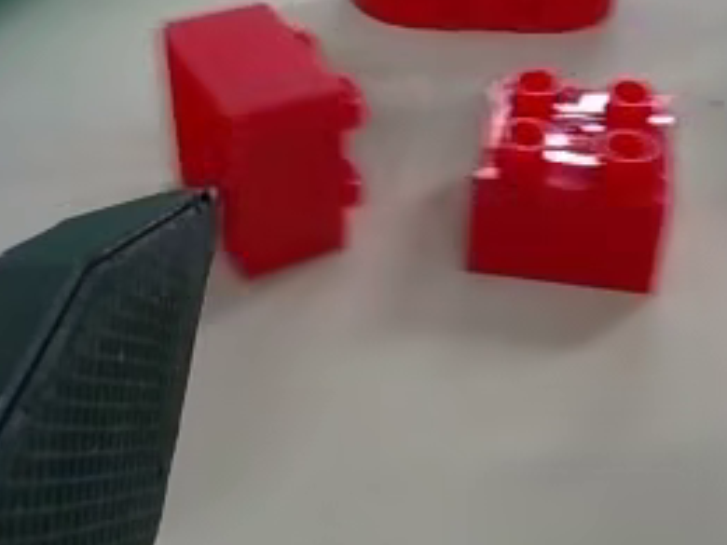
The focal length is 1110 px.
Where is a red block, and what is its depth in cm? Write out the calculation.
Location: (569, 205)
Edges: (480, 167), (669, 189)
Span in pixels = sqrt((669 - 480)**2 + (189 - 167)**2) = 190 px
Actual span ~ 3.0 cm
Distance = focal length * actual span / span in pixels = 1110 * 3.0 / 190 = 17.5 cm
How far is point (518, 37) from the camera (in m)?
0.246
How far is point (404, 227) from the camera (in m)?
0.190
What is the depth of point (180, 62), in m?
0.173
